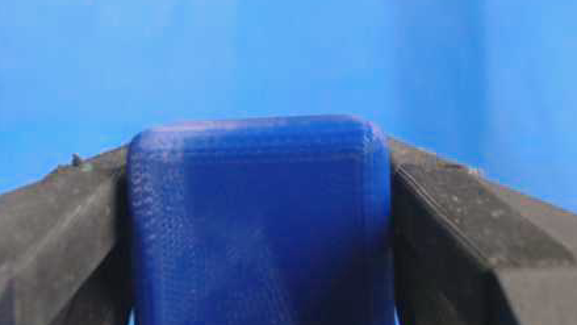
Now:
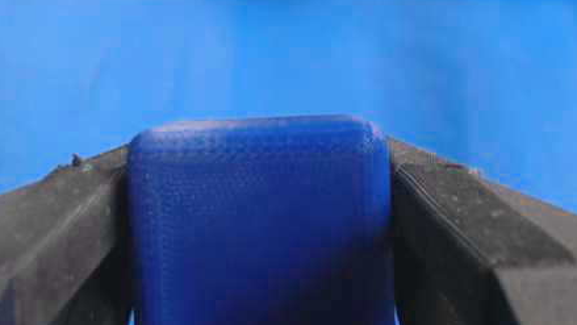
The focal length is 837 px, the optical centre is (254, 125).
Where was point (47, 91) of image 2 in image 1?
[43, 6]
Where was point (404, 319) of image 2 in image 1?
on the gripper
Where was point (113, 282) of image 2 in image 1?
on the gripper
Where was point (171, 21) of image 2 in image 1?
out of view
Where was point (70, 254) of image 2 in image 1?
on the gripper
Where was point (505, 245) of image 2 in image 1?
on the gripper
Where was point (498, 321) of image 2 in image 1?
on the gripper
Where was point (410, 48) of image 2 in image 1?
out of view
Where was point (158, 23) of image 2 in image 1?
out of view
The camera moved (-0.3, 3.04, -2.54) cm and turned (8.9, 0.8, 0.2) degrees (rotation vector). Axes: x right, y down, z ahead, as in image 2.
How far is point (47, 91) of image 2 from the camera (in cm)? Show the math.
Same point in image 1: (43, 6)
Lens distortion: small
Corrected for the turn = (43, 6) rotated by (-8.9, -0.8, -0.2) degrees = (32, 137)
Disparity in y = 137 − 91 = 46 px
Pixels from centre = 137 − 125 = 12 px
Depth = (focal length × move down − pixels from centre × move ahead) / disparity = (837 × 3.04 − 12 × (-2.54)) / 46 = (2544.48 − (-30.48)) / 46 = 2574.96 / 46 = 56.0 cm
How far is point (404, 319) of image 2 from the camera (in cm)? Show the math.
Same point in image 1: it moves with the camera, so can't triangulate
Estimated depth ≈ 14.5 cm
